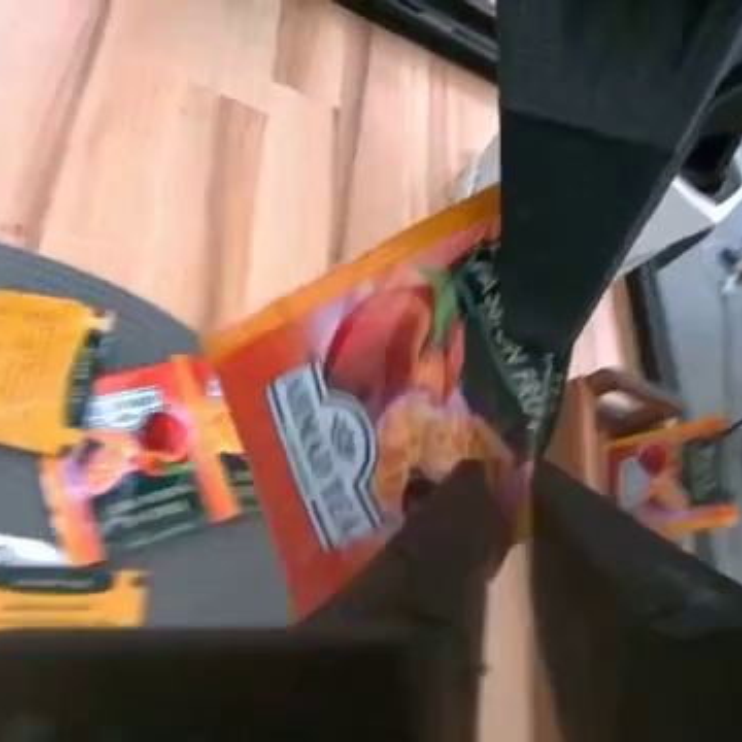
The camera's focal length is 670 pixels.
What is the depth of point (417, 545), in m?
0.073
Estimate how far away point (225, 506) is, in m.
0.287
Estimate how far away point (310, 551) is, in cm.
11.8
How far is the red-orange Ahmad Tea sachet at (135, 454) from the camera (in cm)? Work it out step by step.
Real size: about 7.2 cm
Endpoints: (110, 376), (163, 539)
Size in pixels = sqrt((163 - 110)^2 + (539 - 376)^2) = 171 px
Distance = focal length * real size / size in pixels = 670 * 7.2 / 171 = 28.2 cm
